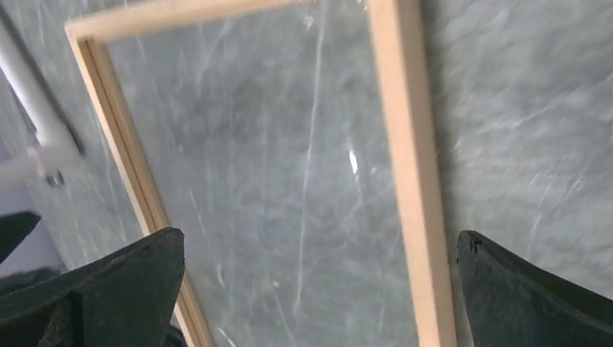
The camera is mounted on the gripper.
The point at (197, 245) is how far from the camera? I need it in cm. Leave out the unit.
47.1
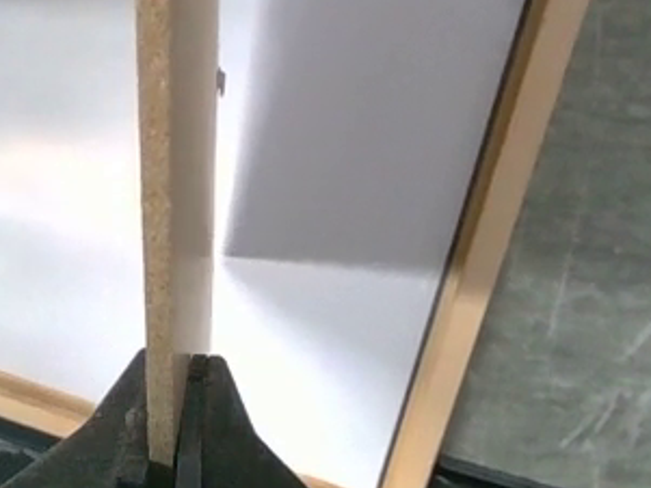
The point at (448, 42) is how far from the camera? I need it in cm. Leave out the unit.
41.8
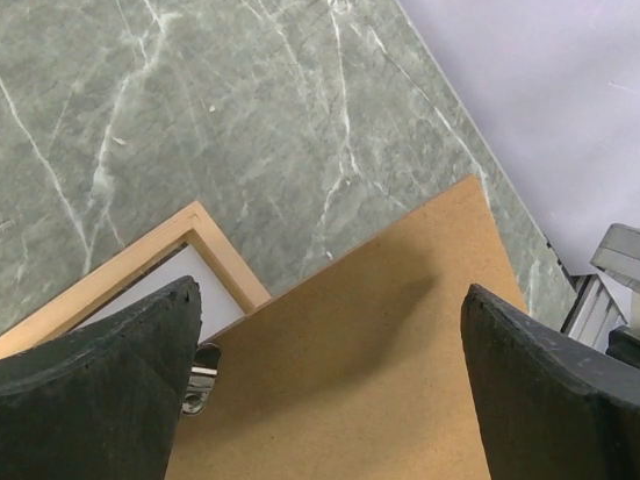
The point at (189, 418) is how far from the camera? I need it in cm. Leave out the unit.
15.7
